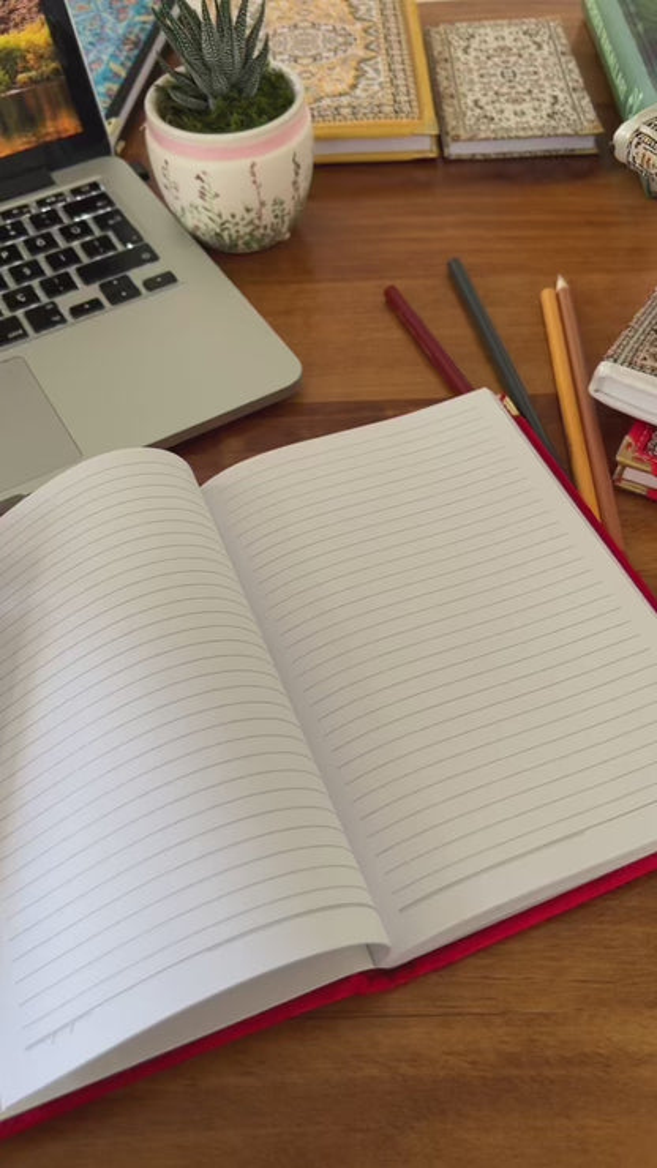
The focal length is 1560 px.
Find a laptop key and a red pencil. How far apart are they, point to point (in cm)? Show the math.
Laptop key: at (116, 264), depth ≈ 79.4 cm
Red pencil: at (427, 341), depth ≈ 77.7 cm
Offset across the image ≈ 16.3 cm
Depth offset = 79.4 - 77.7 = 1.7 cm
Straight-line distance = √(offset across the image² + depth offset²) = √(16.3² + 1.7²) = 16.4 cm
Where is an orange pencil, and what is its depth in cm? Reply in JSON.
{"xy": [588, 412], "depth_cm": 73.1}
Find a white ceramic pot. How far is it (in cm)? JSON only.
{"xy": [234, 175], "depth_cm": 77.1}
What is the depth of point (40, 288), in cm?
78.2
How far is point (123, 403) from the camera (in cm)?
74.3
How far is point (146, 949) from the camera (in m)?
0.55
